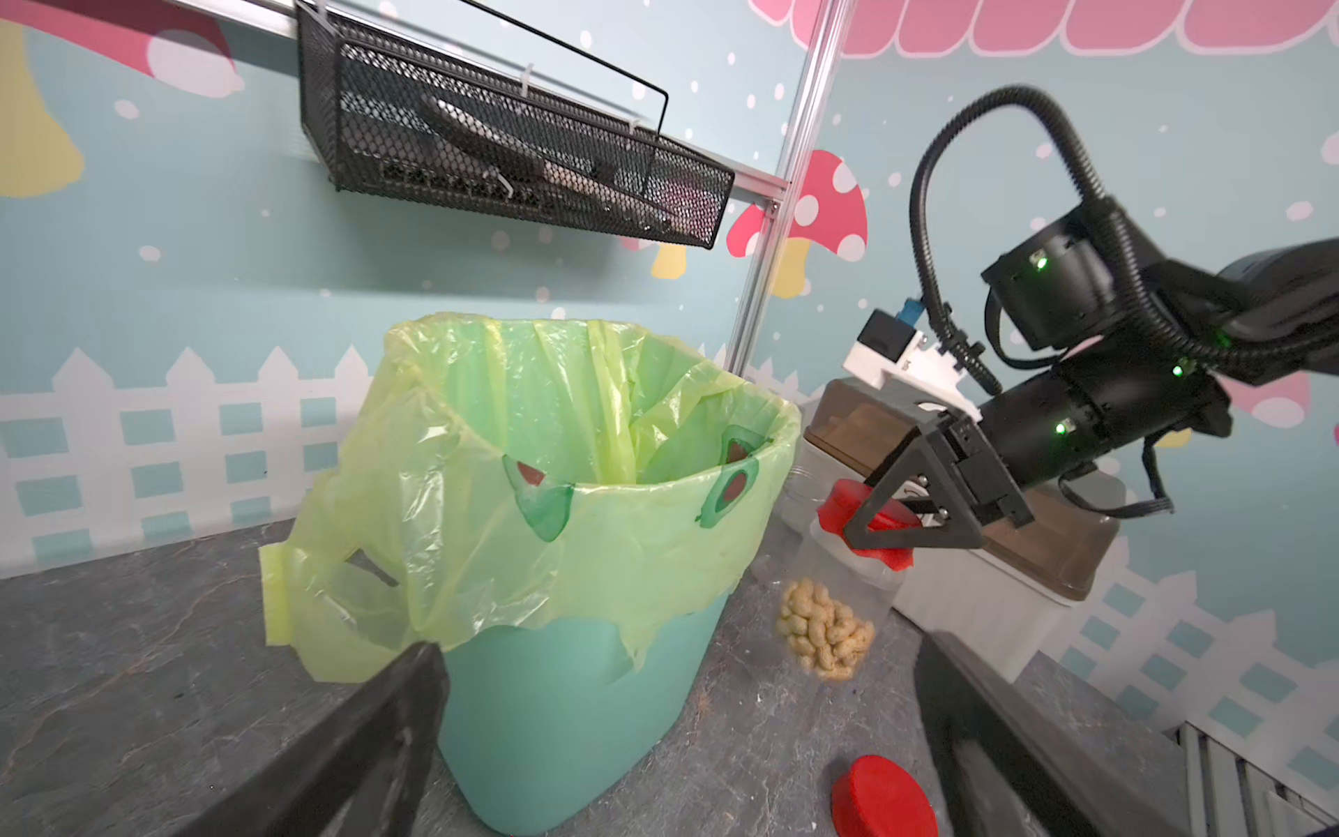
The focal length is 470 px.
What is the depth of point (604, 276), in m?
0.674
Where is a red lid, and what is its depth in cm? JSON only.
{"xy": [880, 798], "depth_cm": 33.9}
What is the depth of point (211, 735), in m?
0.301
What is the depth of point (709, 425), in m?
0.357
